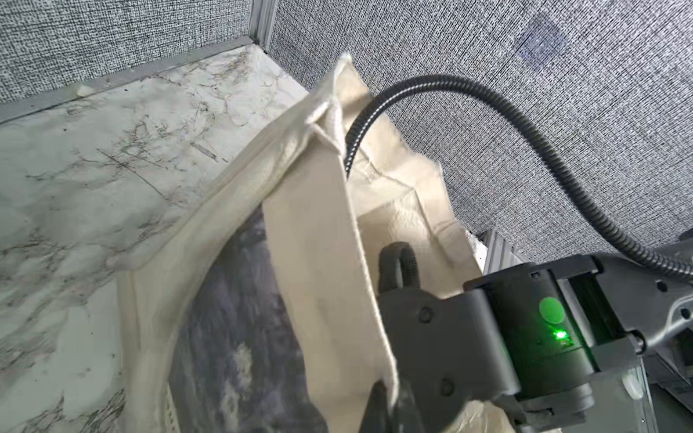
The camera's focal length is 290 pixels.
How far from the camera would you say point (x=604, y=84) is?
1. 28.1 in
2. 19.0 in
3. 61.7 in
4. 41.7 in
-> 2
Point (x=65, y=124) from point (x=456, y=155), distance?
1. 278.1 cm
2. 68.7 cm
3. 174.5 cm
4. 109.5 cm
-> 2
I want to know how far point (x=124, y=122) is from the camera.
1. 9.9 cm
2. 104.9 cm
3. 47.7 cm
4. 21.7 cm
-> 3
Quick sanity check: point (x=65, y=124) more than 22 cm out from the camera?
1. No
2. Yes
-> 2
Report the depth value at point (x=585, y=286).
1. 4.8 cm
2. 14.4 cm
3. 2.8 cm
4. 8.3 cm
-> 2
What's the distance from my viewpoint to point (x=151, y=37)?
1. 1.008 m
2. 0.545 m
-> 2
